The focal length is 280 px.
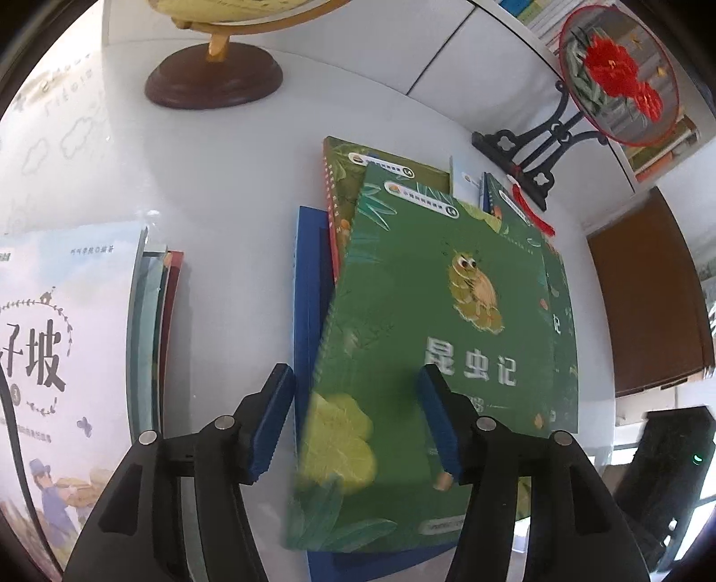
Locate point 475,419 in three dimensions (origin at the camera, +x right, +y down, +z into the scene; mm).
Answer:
(41, 40, 80)

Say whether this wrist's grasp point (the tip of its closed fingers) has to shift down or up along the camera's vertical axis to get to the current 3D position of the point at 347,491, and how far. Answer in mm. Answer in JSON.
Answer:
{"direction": "down", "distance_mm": 46}

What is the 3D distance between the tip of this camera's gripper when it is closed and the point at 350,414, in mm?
26

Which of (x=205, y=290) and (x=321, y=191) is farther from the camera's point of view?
(x=321, y=191)

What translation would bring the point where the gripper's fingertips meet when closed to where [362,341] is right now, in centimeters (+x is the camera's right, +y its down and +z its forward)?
(0.4, -1.5, -0.7)

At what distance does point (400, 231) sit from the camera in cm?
15.2

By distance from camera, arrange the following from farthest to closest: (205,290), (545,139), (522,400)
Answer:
(545,139) → (522,400) → (205,290)

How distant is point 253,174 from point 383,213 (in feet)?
0.285

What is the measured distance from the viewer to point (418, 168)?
0.201 metres

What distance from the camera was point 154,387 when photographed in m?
0.086

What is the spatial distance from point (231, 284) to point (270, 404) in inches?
2.76

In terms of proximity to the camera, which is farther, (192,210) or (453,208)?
(453,208)

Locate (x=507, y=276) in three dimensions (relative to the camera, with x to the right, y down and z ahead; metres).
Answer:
(0.108, -0.016, 0.173)

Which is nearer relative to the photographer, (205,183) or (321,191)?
(205,183)

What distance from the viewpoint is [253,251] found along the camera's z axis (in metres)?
0.139

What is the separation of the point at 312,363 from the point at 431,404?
0.194 feet

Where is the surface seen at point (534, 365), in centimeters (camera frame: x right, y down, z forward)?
(12.5, 4.6, 15.8)

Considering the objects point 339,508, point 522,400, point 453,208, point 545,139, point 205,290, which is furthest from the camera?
point 545,139

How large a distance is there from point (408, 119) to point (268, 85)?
0.159 meters

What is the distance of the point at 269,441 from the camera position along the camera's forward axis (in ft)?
0.254

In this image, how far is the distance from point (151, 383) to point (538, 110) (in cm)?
48.7

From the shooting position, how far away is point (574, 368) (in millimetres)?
212

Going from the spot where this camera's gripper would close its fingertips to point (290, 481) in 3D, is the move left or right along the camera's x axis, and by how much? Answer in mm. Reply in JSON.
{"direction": "left", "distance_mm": 31}

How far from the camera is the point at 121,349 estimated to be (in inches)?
2.97

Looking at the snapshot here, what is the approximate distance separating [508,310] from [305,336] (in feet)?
0.425

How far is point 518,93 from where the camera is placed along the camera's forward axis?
0.244 meters

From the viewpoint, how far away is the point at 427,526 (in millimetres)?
97
